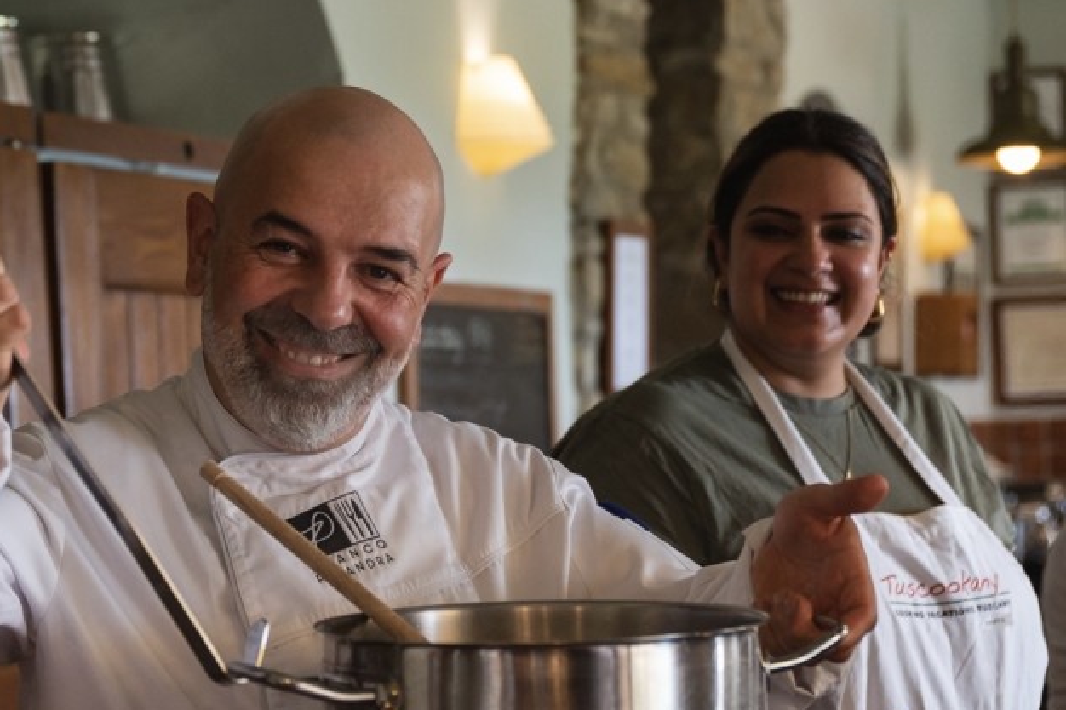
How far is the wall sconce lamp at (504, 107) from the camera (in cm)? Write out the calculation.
Edge pixels: (499, 54), (499, 173)
Physical size ≈ 29.1 cm
Size in the image = 173 − 54 = 119 px
Focal length ≈ 1840 px
Distance from the camera = focal length × physical size ÷ size in the image = 1840 × 29.1 ÷ 119 = 449.9 cm
